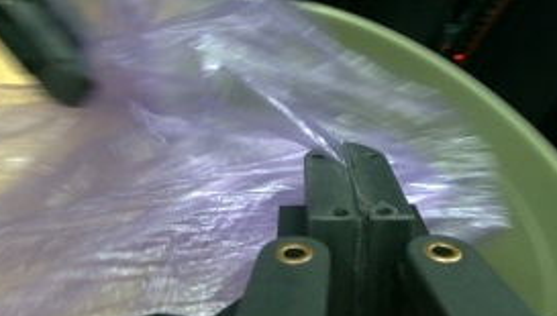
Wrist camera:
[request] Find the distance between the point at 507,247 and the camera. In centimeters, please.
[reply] 23.8 cm
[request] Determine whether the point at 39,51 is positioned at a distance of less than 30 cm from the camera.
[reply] yes
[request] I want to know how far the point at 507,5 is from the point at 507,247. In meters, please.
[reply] 1.903 m
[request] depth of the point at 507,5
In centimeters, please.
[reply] 179.7 cm
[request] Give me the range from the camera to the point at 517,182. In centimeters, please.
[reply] 24.8 cm
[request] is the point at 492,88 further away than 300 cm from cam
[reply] no
